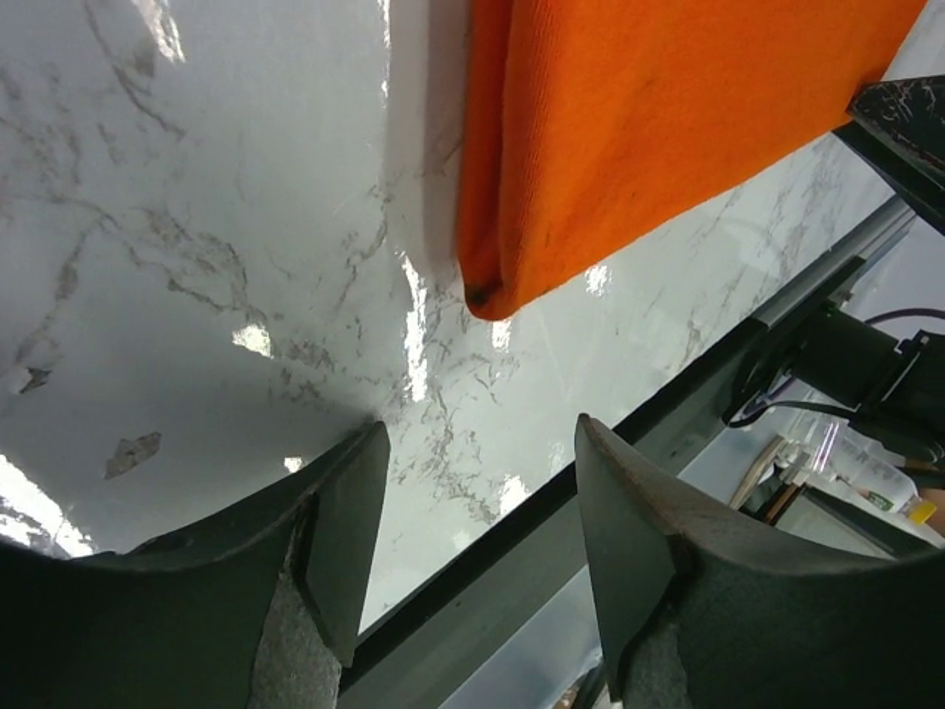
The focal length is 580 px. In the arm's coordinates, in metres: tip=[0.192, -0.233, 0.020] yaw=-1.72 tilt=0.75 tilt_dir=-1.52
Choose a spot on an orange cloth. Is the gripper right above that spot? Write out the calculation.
Orange cloth: pixel (617, 111)
Where the gripper would land: (431, 393)
Gap right in the picture ≈ 0.040 m
Gap up in the picture ≈ 0.071 m
Picture right, in the arm's axes = (cos(yaw), sin(yaw)) = (cos(-1.72), sin(-1.72)) = (-0.149, -0.989)
Picture up, in the arm's axes = (-sin(yaw), cos(yaw)) = (0.989, -0.149)
Move = gap right * picture right + gap up * picture up = 0.040 * (-0.149, -0.989) + 0.071 * (0.989, -0.149) = (0.064, -0.050) m
Goal = tip + move = (0.192, -0.233) + (0.064, -0.050) = (0.256, -0.283) m
Length of the move = sqrt(0.064^2 + (-0.050)^2) = 0.081 m
Lined up (within 0.02 m)? 0.081 >= 0.02, so no
